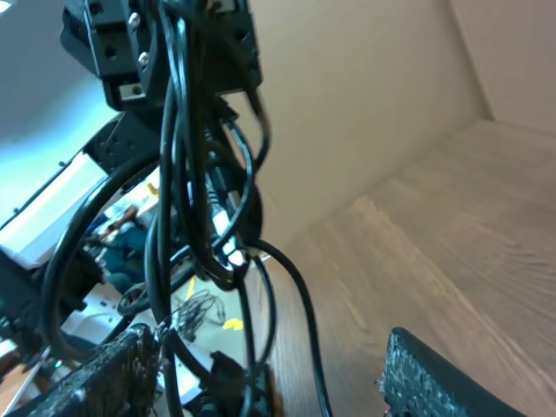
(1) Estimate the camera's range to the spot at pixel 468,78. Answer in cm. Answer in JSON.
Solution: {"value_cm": 98.5}
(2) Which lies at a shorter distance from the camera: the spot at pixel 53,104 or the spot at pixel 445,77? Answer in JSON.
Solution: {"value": "spot at pixel 445,77"}
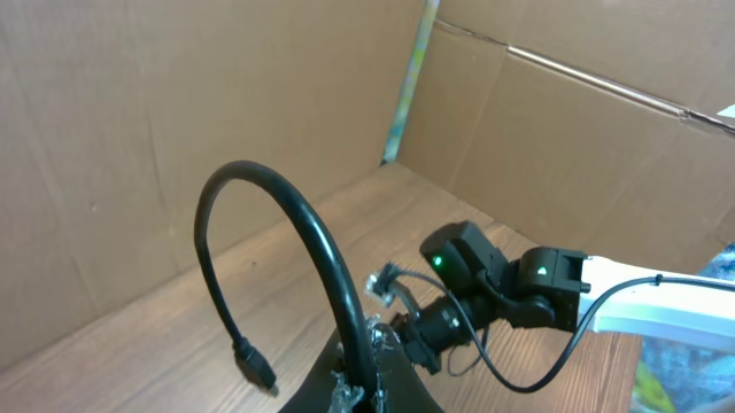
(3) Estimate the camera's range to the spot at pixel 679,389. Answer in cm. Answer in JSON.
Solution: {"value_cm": 96.8}
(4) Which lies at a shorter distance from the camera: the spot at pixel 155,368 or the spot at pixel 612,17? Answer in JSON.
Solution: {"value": "spot at pixel 155,368"}
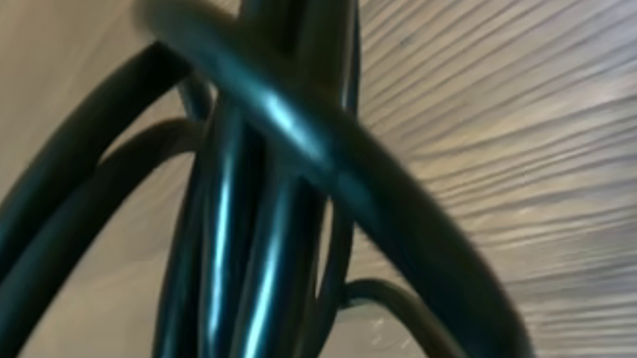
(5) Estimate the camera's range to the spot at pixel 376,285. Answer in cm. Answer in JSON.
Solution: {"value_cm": 36.5}
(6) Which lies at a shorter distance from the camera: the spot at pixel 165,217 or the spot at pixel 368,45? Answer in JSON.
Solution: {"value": "spot at pixel 368,45"}
